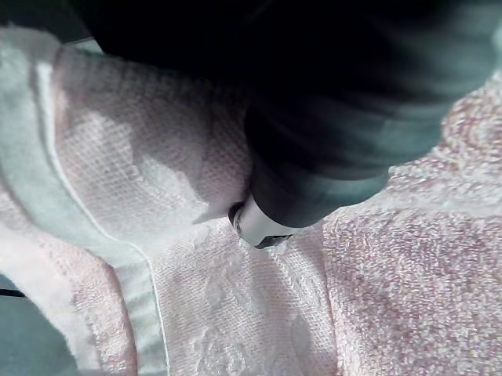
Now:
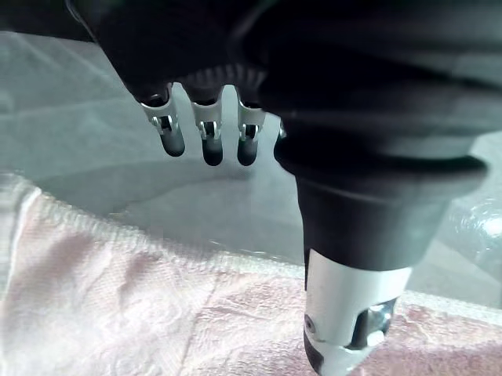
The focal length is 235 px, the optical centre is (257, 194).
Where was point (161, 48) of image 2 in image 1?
on the gripper
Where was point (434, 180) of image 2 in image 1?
moved
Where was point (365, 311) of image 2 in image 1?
moved
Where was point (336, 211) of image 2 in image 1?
on the gripper
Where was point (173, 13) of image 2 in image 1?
moved
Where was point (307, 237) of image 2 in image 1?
on the gripper
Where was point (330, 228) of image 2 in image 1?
on the gripper
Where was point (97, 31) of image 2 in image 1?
on the gripper
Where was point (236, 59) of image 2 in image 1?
on the gripper
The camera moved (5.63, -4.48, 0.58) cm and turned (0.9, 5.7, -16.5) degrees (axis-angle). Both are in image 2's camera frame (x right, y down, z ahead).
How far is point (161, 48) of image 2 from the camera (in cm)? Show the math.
Same point in image 1: it moves with the camera, so can't triangulate
Depth ≈ 7.7 cm
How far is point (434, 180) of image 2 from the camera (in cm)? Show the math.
Same point in image 1: it moved, so can't triangulate
Depth ≈ 4.9 cm
